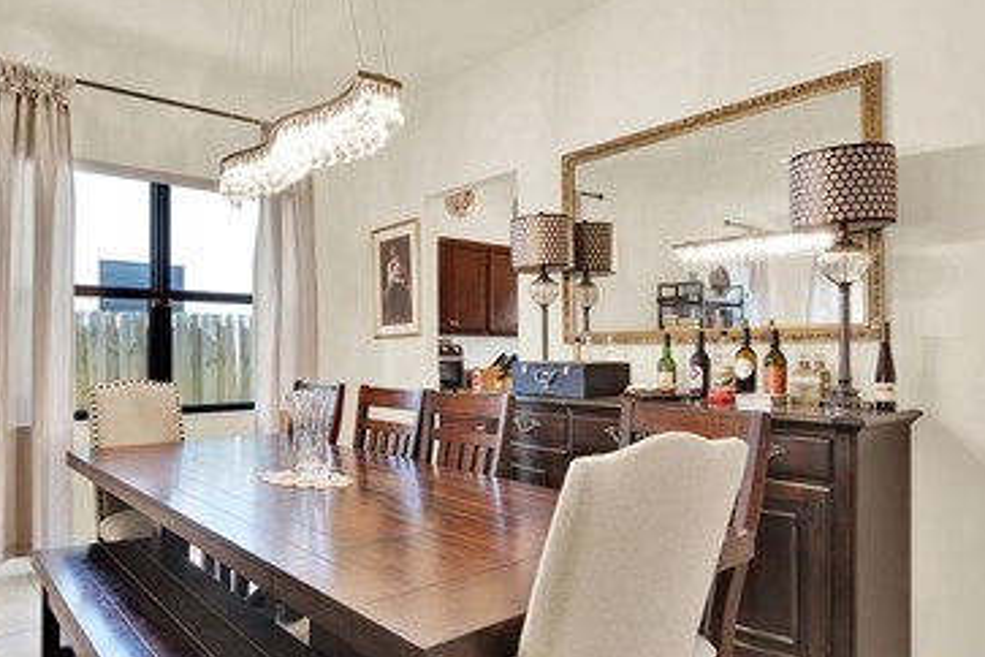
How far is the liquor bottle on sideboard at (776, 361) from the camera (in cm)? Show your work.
Opposite edges: (775, 325), (773, 398)
True size ~ 25.9 cm
Size in the image = sqrt((775 - 773)**2 + (398 - 325)**2) = 73 px
Focal length ~ 710 px
Distance = focal length * true size / size in the image = 710 * 25.9 / 73 = 251.9 cm
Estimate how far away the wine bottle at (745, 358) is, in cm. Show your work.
Opposite edges: (745, 323), (745, 394)
True size ~ 25.9 cm
Size in the image = 394 - 323 = 71 px
Distance = focal length * true size / size in the image = 710 * 25.9 / 71 = 259.0 cm
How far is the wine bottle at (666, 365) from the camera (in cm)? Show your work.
Opposite edges: (666, 332), (666, 392)
True size ~ 23.6 cm
Size in the image = 392 - 332 = 60 px
Distance = focal length * true size / size in the image = 710 * 23.6 / 60 = 279.3 cm
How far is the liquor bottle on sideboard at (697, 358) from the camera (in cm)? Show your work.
Opposite edges: (700, 327), (698, 399)
True size ~ 27.4 cm
Size in the image = sqrt((700 - 698)**2 + (399 - 327)**2) = 72 px
Distance = focal length * true size / size in the image = 710 * 27.4 / 72 = 270.2 cm
